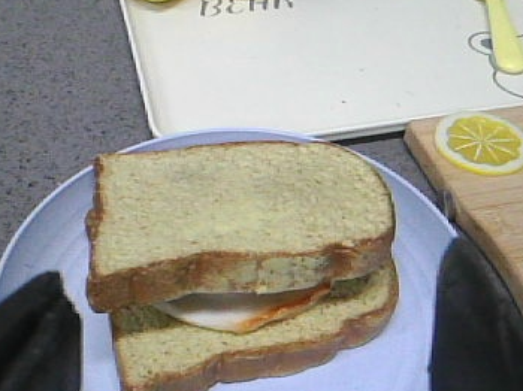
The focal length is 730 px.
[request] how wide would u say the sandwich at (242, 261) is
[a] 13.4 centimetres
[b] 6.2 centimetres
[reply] a
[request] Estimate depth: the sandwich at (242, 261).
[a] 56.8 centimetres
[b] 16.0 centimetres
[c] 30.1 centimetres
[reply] c
